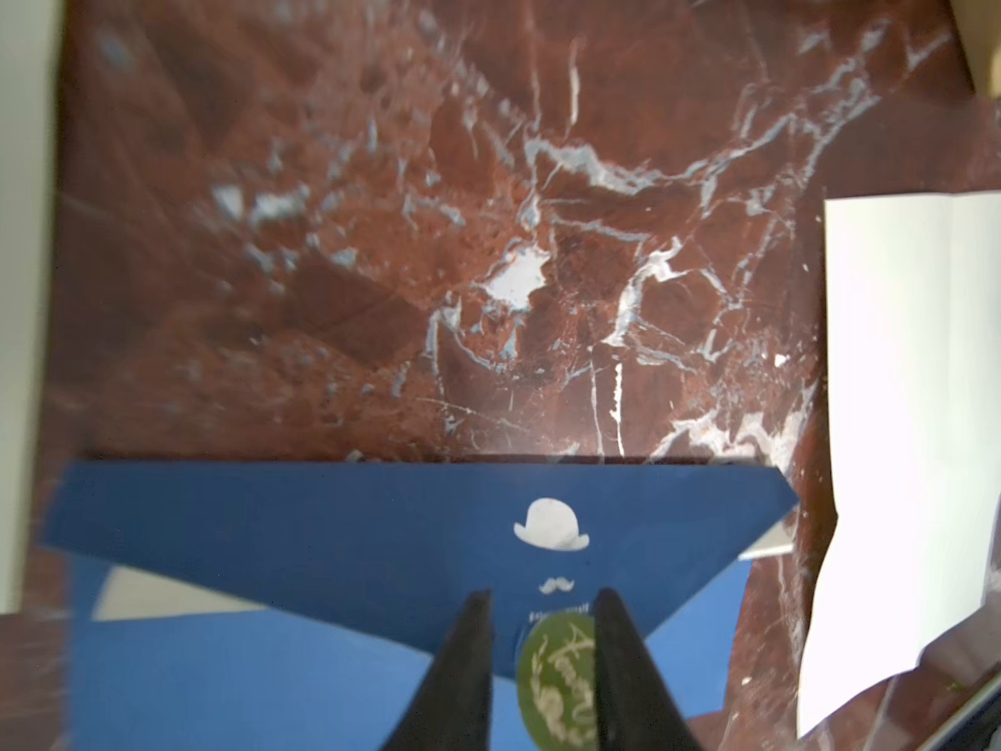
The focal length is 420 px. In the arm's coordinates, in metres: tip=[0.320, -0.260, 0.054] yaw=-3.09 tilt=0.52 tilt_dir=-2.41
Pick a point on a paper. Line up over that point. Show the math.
Paper: at (927, 259)
Going straight down, the gripper lands at: (516, 569)
Offset right in the picture ~ 0.217 m
Offset up in the picture ~ 0.085 m
Picture right, in the arm's axes = (cos(yaw), sin(yaw)) = (cos(-3.09), sin(-3.09)) = (-0.999, -0.052)
Picture up, in the arm's axes = (-sin(yaw), cos(yaw)) = (0.052, -0.999)
Move = offset right * picture right + offset up * picture up = 0.217 * (-0.999, -0.052) + 0.085 * (0.052, -0.999) = (-0.212, -0.096) m
Target = tip + move = (0.320, -0.260) + (-0.212, -0.096) = (0.108, -0.356) m
Length of the move = sqrt((-0.212)**2 + (-0.096)**2) = 0.233 m
Lined up before moving (within 0.02 m)? 0.233 >= 0.02, so no
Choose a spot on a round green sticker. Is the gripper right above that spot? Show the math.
Round green sticker: at (555, 668)
Going straight down, the gripper lands at: (516, 569)
Offset right in the picture ~ 0.002 m
Offset up in the picture ~ -0.009 m
Picture right, in the arm's axes = (cos(yaw), sin(yaw)) = (cos(-3.09), sin(-3.09)) = (-0.999, -0.052)
Picture up, in the arm's axes = (-sin(yaw), cos(yaw)) = (0.052, -0.999)
Move = offset right * picture right + offset up * picture up = 0.002 * (-0.999, -0.052) + (-0.009) * (0.052, -0.999) = (-0.002, 0.009) m
Target = tip + move = (0.320, -0.260) + (-0.002, 0.009) = (0.318, -0.251) m
Length of the move = sqrt((-0.002)**2 + 0.009**2) = 0.009 m
Lined up (within 0.02 m)? 0.009 < 0.02, so yes
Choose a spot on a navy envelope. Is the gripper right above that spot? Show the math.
Navy envelope: at (405, 514)
Going straight down, the gripper lands at: (516, 569)
Offset right in the picture ~ -0.025 m
Offset up in the picture ~ 0.014 m
Picture right, in the arm's axes = (cos(yaw), sin(yaw)) = (cos(-3.09), sin(-3.09)) = (-0.999, -0.052)
Picture up, in the arm's axes = (-sin(yaw), cos(yaw)) = (0.052, -0.999)
Move = offset right * picture right + offset up * picture up = -0.025 * (-0.999, -0.052) + 0.014 * (0.052, -0.999) = (0.026, -0.013) m
Target = tip + move = (0.320, -0.260) + (0.026, -0.013) = (0.346, -0.273) m
Length of the move = sqrt(0.026**2 + (-0.013)**2) = 0.029 m
Lined up (within 0.02 m)? 0.029 >= 0.02, so no
